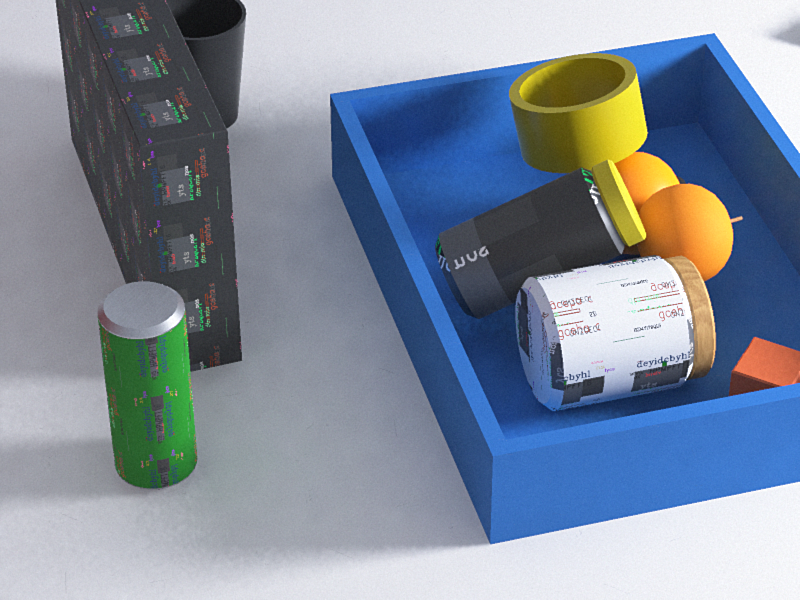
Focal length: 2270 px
Find the distance between the box at pixel (x=155, y=161) and the camera. (in centimetres) Number only.

142

Please determine how far apart the jar at pixel (x=538, y=237) and the box at pixel (x=155, y=161) are. (in centimetres) Number only.

26

Compute the depth of the can at pixel (x=148, y=384) in camera coordinates. (in centimetres) Number only.

139

What is the distance between the surface at (x=683, y=111) and the can at pixel (x=148, y=384), measured point to point? (in centimetres) Number only.

55

